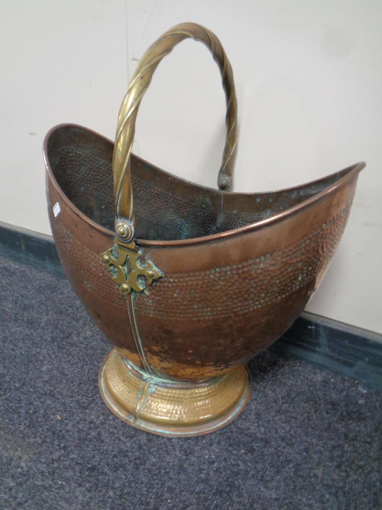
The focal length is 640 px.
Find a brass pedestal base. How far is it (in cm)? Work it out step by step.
Pixel: (172, 399)
Edges: (100, 391), (243, 407)
Size in pixels = sqrt((243 - 100)^2 + (407 - 391)^2) = 144 px
Actual size: about 20.4 cm
Depth = focal length * actual size / size in pixels = 640 * 20.4 / 144 = 90.7 cm
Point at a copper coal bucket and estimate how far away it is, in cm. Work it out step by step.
Pixel: (184, 261)
Edges: (141, 59), (218, 426)
Size in pixels = sqrt((218 - 141)^2 + (426 - 59)^2) = 375 px
Actual size: about 46.5 cm
Depth = focal length * actual size / size in pixels = 640 * 46.5 / 375 = 79.4 cm
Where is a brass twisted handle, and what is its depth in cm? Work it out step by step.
Pixel: (132, 111)
Edges: (115, 231), (205, 29)
Size in pixels = sqrt((205 - 115)^2 + (231 - 29)^2) = 221 px
Actual size: about 24.5 cm
Depth = focal length * actual size / size in pixels = 640 * 24.5 / 221 = 71.0 cm
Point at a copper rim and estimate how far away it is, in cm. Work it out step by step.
Pixel: (205, 238)
Edges: (58, 192), (351, 179)
Size in pixels = sqrt((351 - 58)^2 + (192 - 179)^2) = 293 px
Actual size: about 32.9 cm
Depth = focal length * actual size / size in pixels = 640 * 32.9 / 293 = 71.9 cm
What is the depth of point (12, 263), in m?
1.292
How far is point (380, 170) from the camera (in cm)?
88.7
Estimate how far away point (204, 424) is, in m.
0.903
